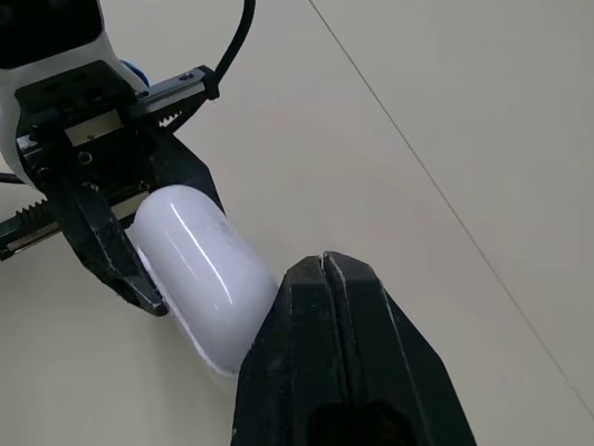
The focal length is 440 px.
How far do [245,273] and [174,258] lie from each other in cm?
1.8

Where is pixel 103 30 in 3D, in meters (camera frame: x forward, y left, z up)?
(0.159, 0.072, 0.071)

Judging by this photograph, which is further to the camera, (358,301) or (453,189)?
(453,189)

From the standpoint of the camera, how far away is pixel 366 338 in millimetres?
66

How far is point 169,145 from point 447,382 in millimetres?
136

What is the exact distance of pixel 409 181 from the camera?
36.6cm

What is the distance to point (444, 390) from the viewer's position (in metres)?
0.06

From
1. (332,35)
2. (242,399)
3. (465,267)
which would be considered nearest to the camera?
(242,399)

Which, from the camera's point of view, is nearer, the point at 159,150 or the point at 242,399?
the point at 242,399

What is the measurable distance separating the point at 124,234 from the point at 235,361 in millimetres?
63

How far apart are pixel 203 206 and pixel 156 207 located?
0.48 inches

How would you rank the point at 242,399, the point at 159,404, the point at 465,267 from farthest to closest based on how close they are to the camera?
the point at 465,267 > the point at 159,404 > the point at 242,399

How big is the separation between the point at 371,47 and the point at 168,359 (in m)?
0.41

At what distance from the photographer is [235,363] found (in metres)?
0.08

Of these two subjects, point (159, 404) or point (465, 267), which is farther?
point (465, 267)

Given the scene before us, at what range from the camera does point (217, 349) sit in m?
0.08

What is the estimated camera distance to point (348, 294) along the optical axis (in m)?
0.07

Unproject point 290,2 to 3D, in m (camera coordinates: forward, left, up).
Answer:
(0.569, 0.008, 0.287)

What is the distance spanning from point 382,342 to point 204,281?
0.04 metres

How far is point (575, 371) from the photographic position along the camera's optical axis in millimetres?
265

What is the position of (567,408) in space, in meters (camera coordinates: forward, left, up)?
(0.251, -0.156, -0.107)

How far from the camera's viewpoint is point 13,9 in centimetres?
13.2

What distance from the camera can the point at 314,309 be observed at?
70 mm
